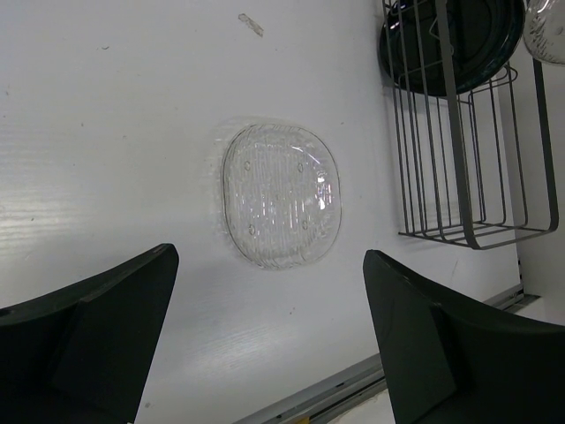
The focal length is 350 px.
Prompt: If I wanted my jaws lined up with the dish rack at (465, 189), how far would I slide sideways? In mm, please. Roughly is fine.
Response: Right 195 millimetres

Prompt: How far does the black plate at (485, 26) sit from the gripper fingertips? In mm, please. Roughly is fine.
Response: About 413 millimetres

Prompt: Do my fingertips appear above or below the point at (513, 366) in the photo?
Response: Above

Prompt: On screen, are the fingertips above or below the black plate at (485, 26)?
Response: Below

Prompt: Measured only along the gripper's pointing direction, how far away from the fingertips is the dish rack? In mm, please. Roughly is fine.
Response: About 168 millimetres

